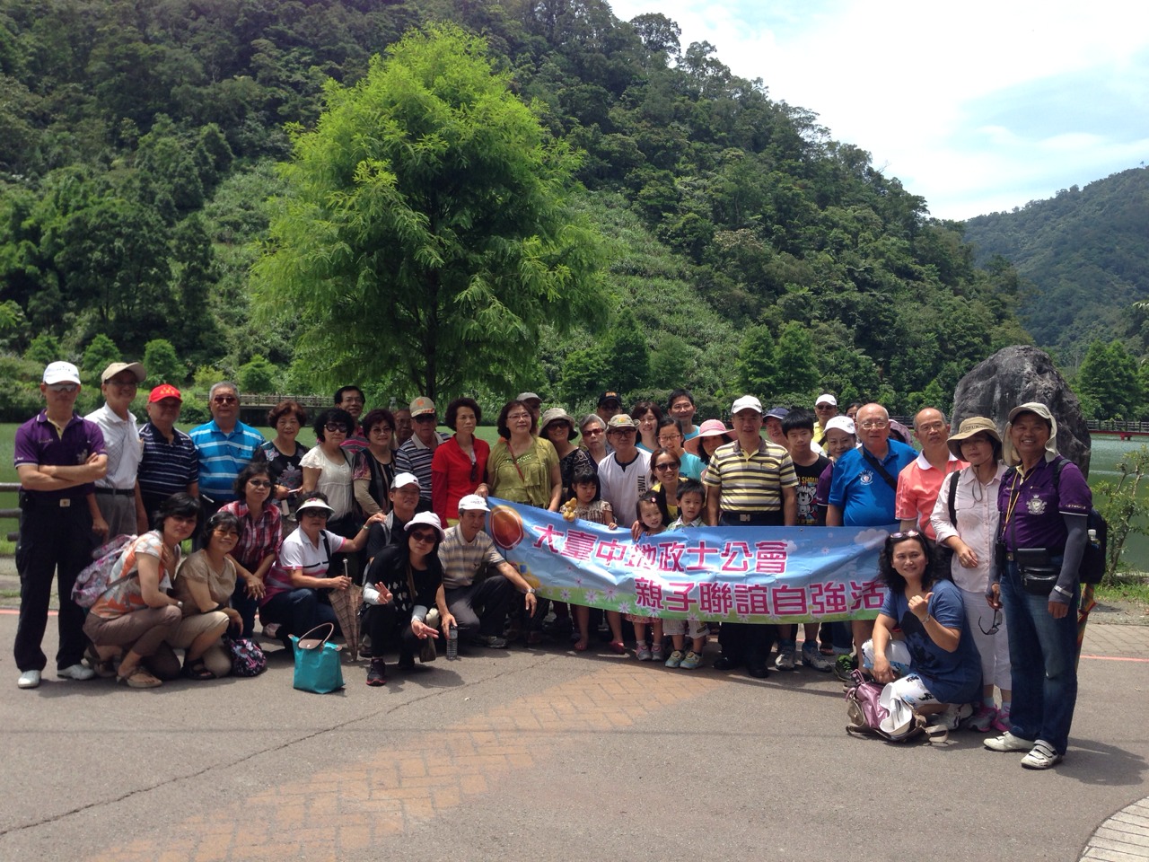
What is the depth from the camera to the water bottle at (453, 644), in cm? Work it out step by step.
Edge pixels: (452, 624), (452, 660)
Physical size across the view ≈ 26.8 cm
Size in pixels = 660 - 624 = 36 px
Focal length ≈ 940 px
Distance = focal length * physical size / size in pixels = 940 * 26.8 / 36 = 699.8 cm
